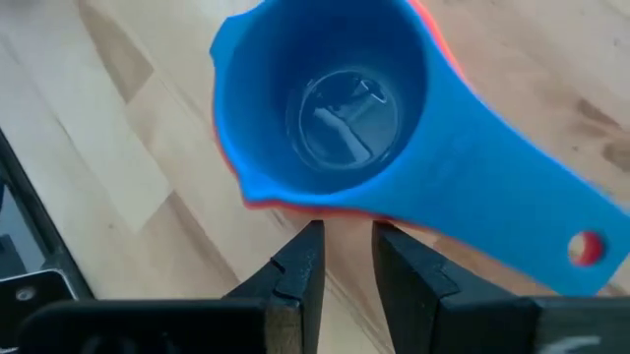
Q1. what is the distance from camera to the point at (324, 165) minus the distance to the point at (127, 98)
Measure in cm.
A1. -6.8

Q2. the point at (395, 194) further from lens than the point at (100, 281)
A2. nope

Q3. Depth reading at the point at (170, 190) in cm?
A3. 19.5

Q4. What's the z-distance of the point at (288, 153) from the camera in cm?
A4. 13.8

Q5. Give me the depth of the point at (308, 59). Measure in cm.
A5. 13.5

